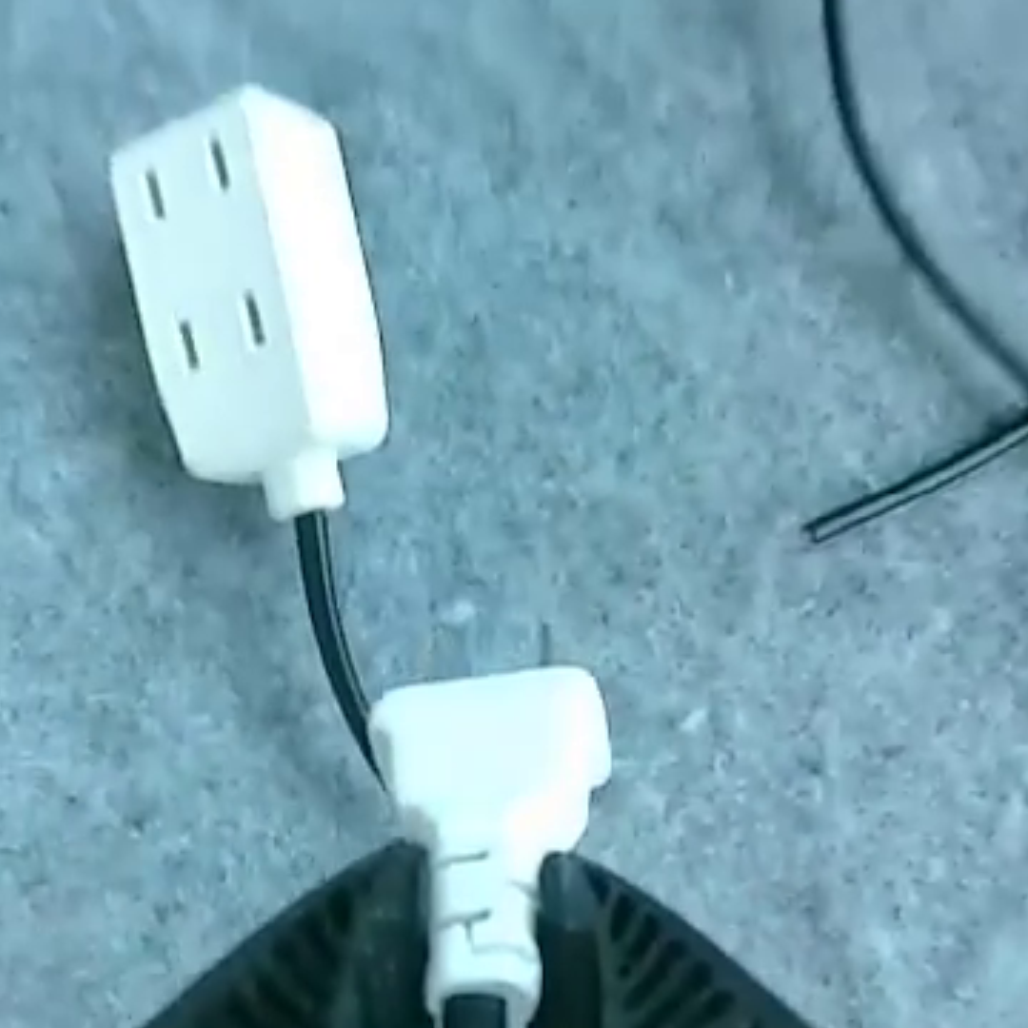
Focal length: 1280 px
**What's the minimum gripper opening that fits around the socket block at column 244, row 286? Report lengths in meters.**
0.034 meters, roughly.

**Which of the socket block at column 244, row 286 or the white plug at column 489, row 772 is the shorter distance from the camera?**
It looks like the white plug is nearer.

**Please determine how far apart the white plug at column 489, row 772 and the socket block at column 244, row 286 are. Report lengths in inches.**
Around 3.6 inches.

